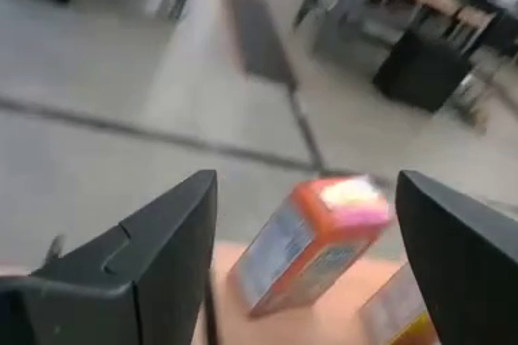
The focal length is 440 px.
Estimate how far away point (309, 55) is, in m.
3.65
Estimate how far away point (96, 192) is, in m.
1.66
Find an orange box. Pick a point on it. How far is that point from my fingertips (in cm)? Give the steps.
Where the fingertips would meet: pixel (313, 192), depth ≈ 11.0 cm
Orange box: pixel (328, 222), depth ≈ 28.7 cm
Forward = object depth - fingertip depth = 28.7 - 11.0 = 17.7 cm
Right of the fingertips ≈ 2.6 cm
Down from the fingertips ≈ 5.1 cm
Distance = √(forward² + right² + down²) = √(17.7² + 2.6² + 5.1²) = 18.6 cm
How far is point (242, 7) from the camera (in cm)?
379.5
